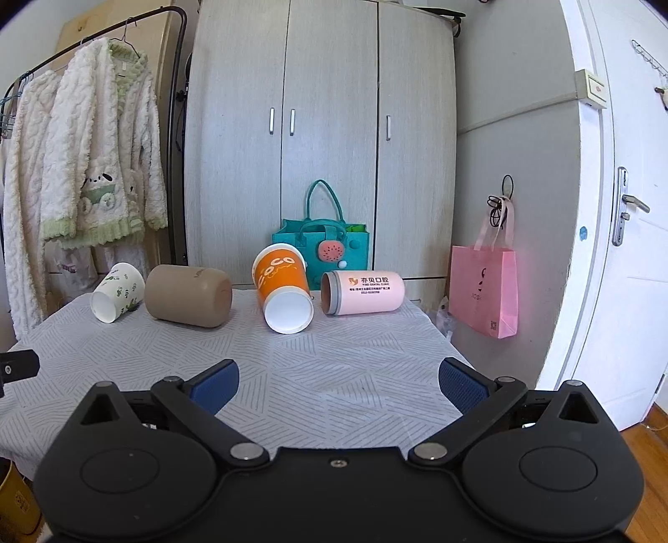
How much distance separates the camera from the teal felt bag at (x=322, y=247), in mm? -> 919 mm
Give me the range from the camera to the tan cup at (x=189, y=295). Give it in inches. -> 13.8 in
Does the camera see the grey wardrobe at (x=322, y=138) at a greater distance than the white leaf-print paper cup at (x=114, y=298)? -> Yes
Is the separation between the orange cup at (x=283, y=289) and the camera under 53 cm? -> Yes
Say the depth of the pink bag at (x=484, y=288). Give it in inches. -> 35.9 in
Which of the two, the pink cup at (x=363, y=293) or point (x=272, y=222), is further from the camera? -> Point (x=272, y=222)
